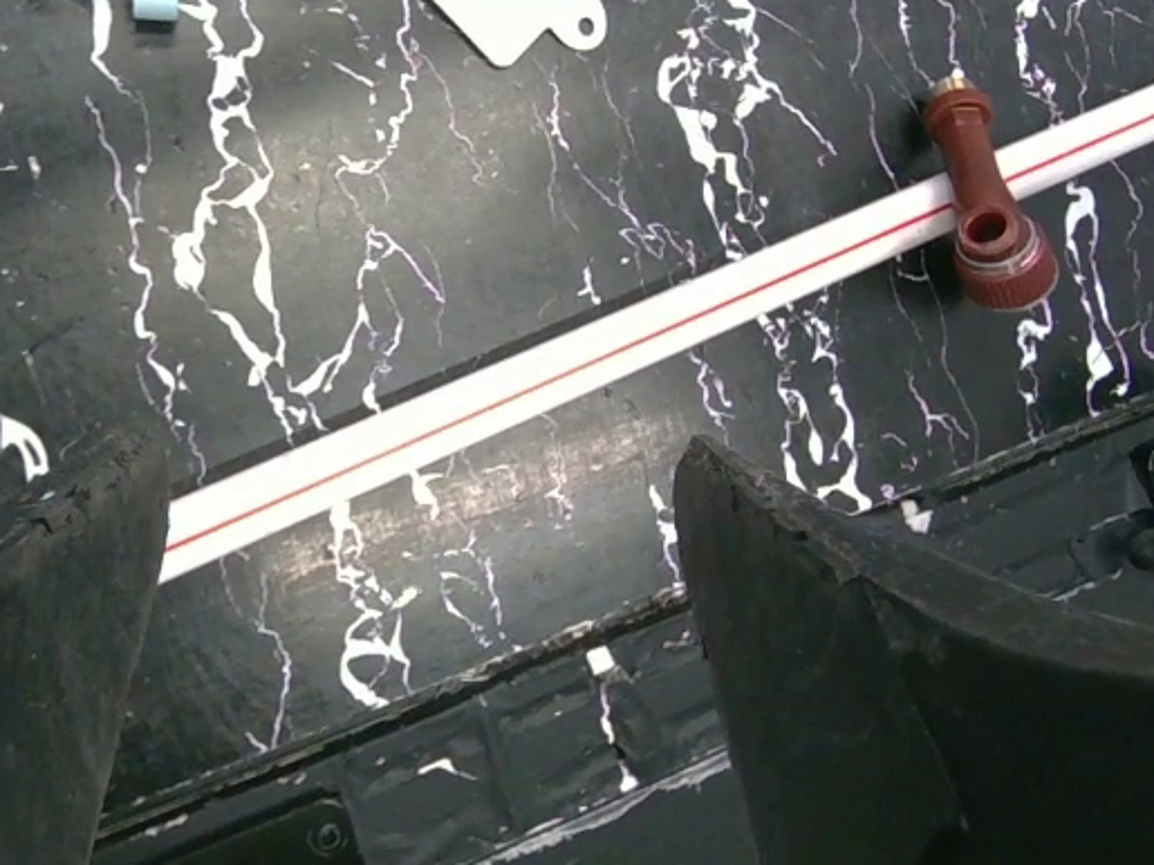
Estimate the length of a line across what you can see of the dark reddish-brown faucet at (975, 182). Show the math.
Physical size ≈ 10.3 cm
Opposite edges: (939, 86), (1022, 309)
Apparent size = √((1022 - 939)² + (309 - 86)²) = 238 px
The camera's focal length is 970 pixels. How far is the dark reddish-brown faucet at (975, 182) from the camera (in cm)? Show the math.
Distance = focal length · physical size / apparent size = 970 · 10.3 / 238 = 42.0 cm
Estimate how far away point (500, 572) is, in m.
0.384
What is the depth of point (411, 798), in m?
0.374
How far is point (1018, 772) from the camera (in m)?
0.062
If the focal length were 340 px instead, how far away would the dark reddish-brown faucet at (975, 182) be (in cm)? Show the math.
Distance = focal length · physical size / apparent size = 340 · 10.3 / 238 = 14.7 cm
